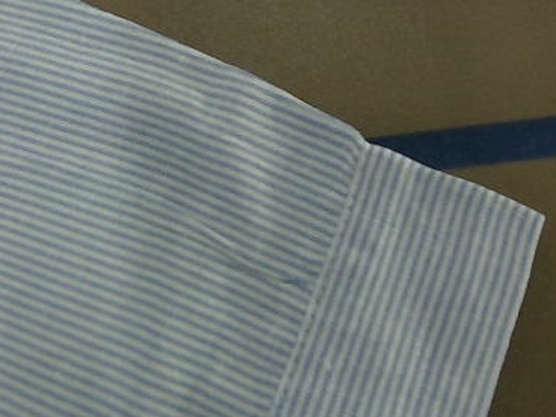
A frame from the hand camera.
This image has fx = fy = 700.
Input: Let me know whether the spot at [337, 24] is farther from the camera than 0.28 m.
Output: Nope
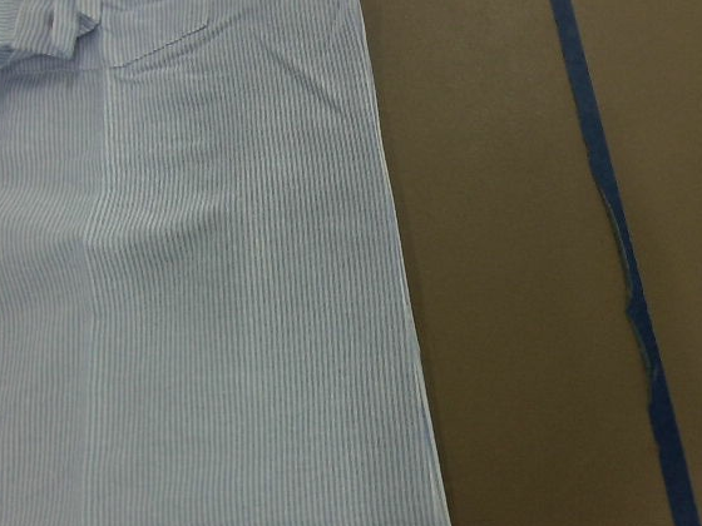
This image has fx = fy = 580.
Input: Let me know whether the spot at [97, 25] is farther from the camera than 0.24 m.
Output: Yep
